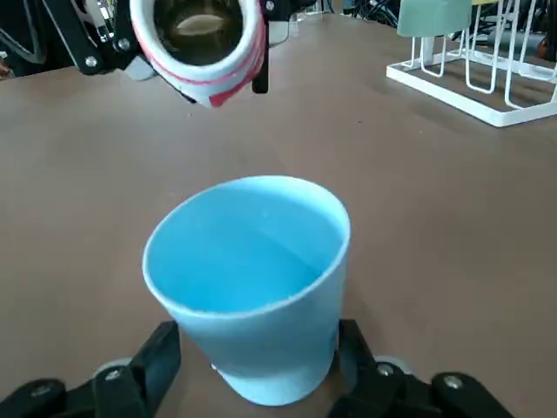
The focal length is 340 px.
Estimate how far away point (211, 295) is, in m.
0.157
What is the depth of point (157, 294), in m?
0.108
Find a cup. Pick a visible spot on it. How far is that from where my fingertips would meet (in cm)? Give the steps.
Where the fingertips would meet: pixel (261, 328), depth ≈ 15.6 cm
Cup: pixel (253, 279), depth ≈ 17.1 cm
Forward = object depth − fingertip depth = 17.1 − 15.6 = 1.5 cm
Right of the fingertips ≈ -0.5 cm
Down from the fingertips ≈ -1.9 cm
Total distance = √(forward² + right² + down²) = √(1.5² + (-0.5)² + (-1.9)²) = 2.5 cm
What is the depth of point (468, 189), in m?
0.258
